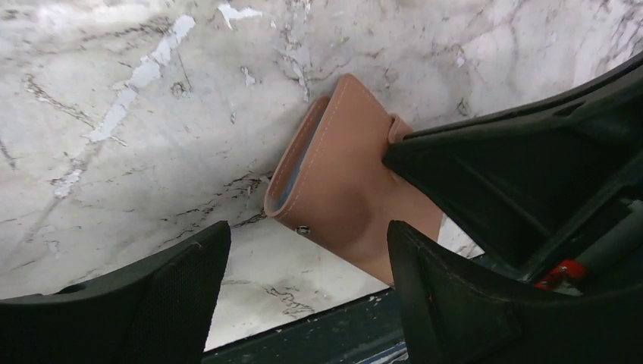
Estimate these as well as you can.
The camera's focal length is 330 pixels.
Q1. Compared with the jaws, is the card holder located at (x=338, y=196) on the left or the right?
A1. right

